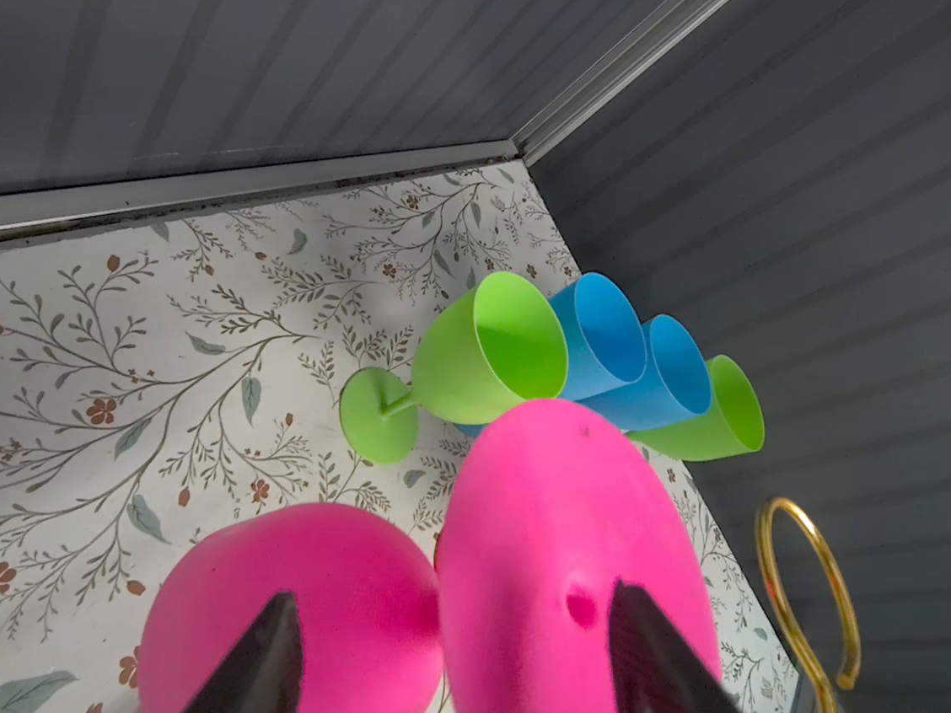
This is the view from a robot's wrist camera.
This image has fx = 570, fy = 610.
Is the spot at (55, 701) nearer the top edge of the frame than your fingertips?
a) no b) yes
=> a) no
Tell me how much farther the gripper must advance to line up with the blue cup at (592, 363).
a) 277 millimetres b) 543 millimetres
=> a) 277 millimetres
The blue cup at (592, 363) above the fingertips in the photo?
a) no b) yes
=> b) yes
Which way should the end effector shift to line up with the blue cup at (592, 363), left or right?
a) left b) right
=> b) right
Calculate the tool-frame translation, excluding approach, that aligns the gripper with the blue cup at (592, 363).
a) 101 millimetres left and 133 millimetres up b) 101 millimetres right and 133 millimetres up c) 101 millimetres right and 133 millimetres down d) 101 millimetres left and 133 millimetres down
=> c) 101 millimetres right and 133 millimetres down
